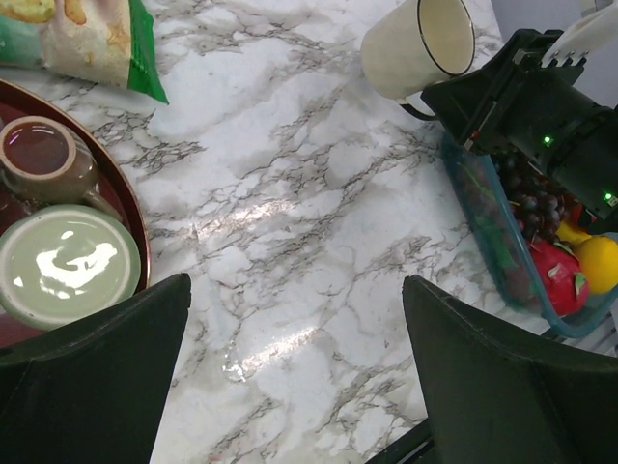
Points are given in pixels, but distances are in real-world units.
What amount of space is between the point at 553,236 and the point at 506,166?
0.11 m

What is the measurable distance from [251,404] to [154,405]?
27.8 cm

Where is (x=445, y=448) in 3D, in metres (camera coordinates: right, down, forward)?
(0.037, 0.059, 0.104)

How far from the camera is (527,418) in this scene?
64mm

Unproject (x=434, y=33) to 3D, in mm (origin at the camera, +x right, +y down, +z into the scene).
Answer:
(124, -206, 380)

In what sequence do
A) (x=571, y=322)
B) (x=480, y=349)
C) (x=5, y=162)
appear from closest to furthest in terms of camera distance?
1. (x=480, y=349)
2. (x=5, y=162)
3. (x=571, y=322)

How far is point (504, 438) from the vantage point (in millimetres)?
73

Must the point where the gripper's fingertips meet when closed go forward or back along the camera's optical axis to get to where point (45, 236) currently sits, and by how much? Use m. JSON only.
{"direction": "forward", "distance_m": 0.083}

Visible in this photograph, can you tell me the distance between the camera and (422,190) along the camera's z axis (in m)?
0.51

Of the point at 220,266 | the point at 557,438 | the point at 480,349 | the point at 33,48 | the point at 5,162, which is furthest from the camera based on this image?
the point at 220,266

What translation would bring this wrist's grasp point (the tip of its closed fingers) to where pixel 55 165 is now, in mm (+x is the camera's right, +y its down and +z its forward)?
(-158, -64, 91)

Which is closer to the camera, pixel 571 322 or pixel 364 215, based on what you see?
pixel 364 215

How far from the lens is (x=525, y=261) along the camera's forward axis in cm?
46.0

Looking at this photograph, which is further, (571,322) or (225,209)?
(571,322)

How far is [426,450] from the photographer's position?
1.471 feet

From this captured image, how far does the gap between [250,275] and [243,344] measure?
68mm

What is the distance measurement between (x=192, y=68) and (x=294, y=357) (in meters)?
0.32

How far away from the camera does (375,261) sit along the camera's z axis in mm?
459

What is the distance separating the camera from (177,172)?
0.36m

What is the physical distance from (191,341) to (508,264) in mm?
406

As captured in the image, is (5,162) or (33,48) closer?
(5,162)

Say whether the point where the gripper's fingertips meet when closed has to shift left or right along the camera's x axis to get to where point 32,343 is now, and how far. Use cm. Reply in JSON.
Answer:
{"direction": "left", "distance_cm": 5.6}

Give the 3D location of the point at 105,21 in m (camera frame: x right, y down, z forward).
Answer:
(-0.153, -0.160, 0.278)

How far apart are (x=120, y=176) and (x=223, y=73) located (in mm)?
161

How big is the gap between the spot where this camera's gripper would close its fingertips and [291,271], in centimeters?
25.8

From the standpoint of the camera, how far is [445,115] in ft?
1.20

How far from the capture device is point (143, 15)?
32.5cm
